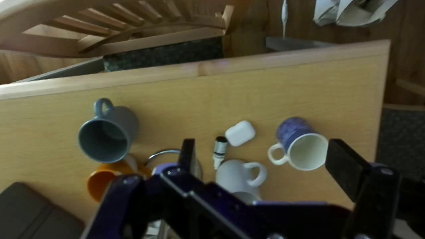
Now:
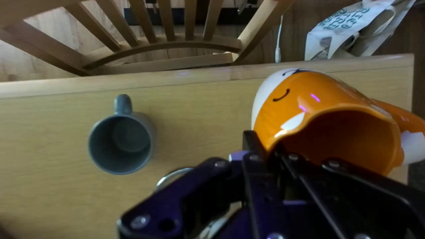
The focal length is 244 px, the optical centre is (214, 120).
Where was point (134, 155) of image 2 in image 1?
[121, 142]
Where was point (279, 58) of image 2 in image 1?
[286, 16]
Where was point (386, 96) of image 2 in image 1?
[356, 84]
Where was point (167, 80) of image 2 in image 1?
[142, 78]
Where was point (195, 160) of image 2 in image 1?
[174, 143]
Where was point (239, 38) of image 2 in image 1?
[222, 16]
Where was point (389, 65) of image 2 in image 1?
[361, 54]
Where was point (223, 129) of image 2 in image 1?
[196, 119]
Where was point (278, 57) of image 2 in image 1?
[285, 15]
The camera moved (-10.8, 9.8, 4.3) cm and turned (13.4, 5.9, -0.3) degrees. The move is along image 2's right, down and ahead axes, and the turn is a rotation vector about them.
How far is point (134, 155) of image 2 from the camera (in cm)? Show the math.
Match in image 1: (121, 142)
Lens distortion: small
With the camera's turn undone = (121, 142) rotated by (-13.4, -5.9, 0.3) degrees = (85, 204)
Parallax in x = 85 - 134 = -49 px
Pixels from centre = 85 - 214 = -129 px
Depth = (focal length * move right - pixels from centre * move ahead) / parallax = (244 * (-10.8) - (-129) * 4.3) / (-49) = (-2635.2 - (-554.7)) / (-49) = -2080.5 / (-49) = 42.5 cm
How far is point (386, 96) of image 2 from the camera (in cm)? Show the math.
Match in image 1: (356, 84)
Lens distortion: small
With the camera's turn undone = (356, 84) rotated by (-13.4, -5.9, 0.3) degrees = (323, 142)
Parallax in x = 323 - 386 = -63 px
Pixels from centre = 323 - 214 = 109 px
Depth = (focal length * move right - pixels from centre * move ahead) / parallax = (244 * (-10.8) - 109 * 4.3) / (-63) = (-2635.2 - 468.7) / (-63) = -3103.9 / (-63) = 49.3 cm
